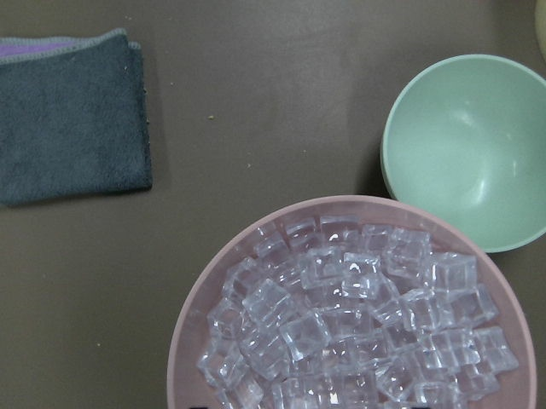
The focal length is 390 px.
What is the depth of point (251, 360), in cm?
25.4
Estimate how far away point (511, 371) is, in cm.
22.5
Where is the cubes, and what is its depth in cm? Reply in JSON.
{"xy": [341, 324], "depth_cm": 25.6}
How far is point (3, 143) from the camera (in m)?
0.303
